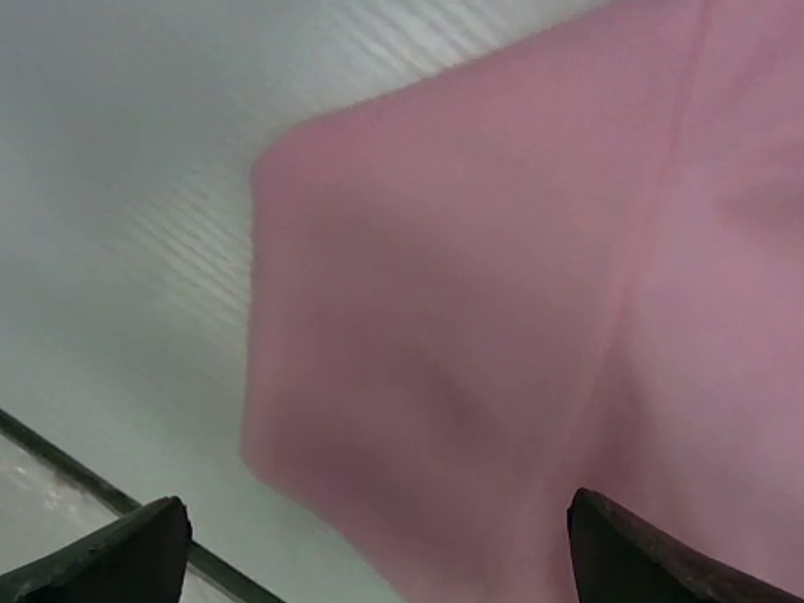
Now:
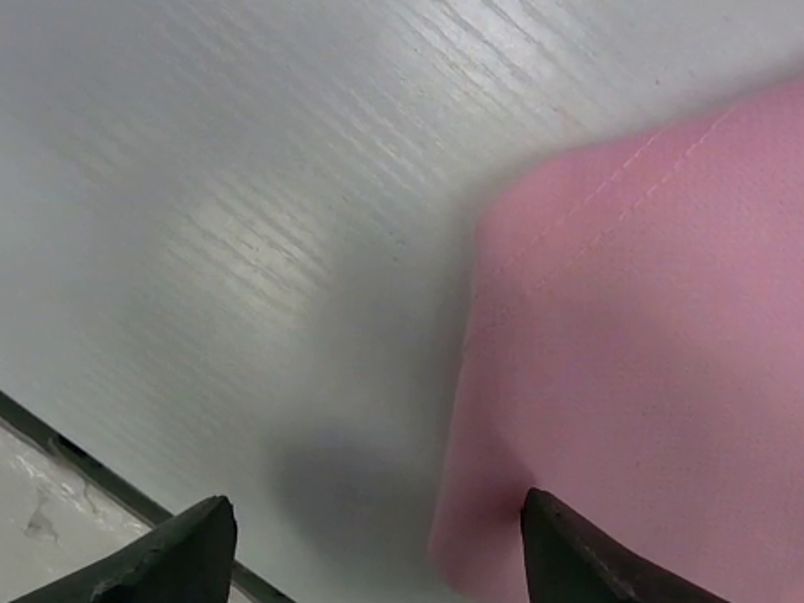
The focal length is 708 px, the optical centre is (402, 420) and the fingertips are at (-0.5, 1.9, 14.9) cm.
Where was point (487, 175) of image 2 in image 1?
[258, 135]
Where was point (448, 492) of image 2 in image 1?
[253, 395]
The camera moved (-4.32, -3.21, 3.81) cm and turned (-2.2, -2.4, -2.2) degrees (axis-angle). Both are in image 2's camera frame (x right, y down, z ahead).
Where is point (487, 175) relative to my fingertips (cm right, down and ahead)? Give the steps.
Same point in image 1: (258, 135)
Lens distortion: small
Without the rotation = (258, 135) rotated by (2.2, 2.4, 2.2) degrees = (298, 100)
Shift in x = 298 - 487 = -189 px
Pixels from centre = 298 - 402 = -104 px
Depth = (focal length * move right - pixels from centre * move ahead) / shift = (708 * (-4.32) - (-104) * 3.81) / (-189) = (-3058.56 - (-396.24)) / (-189) = -2662.32 / (-189) = 14.1 cm
Right of the camera = (x - centre x) * depth / focal length = (487 - 402) * 14.1 / 708 = 1.7 cm
Down from the camera = (y - centre y) * depth / focal length = (175 - 420) * 14.1 / 708 = -4.9 cm
From the fingertips = (right, down, depth) - fingertips = (1.7, -4.9, 14.1) - (-0.5, 1.9, 14.9) = (2.2, -6.8, -0.8) cm
Between the fingers? no
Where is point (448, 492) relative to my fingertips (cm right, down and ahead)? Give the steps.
Same point in image 1: (253, 395)
Lens distortion: small
Without the rotation = (253, 395) rotated by (2.2, 2.4, 2.2) degrees = (285, 363)
Shift in x = 285 - 448 = -163 px
Pixels from centre = 285 - 402 = -117 px
Depth = (focal length * move right - pixels from centre * move ahead) / shift = (708 * (-4.32) - (-117) * 3.81) / (-163) = (-3058.56 - (-445.77)) / (-163) = -2612.79 / (-163) = 16.0 cm
Right of the camera = (x - centre x) * depth / focal length = (448 - 402) * 16.0 / 708 = 1.0 cm
Down from the camera = (y - centre y) * depth / focal length = (492 - 420) * 16.0 / 708 = 1.6 cm
From the fingertips = (right, down, depth) - fingertips = (1.0, 1.6, 16.0) - (-0.5, 1.9, 14.9) = (1.5, -0.3, 1.1) cm
Between the fingers? maybe
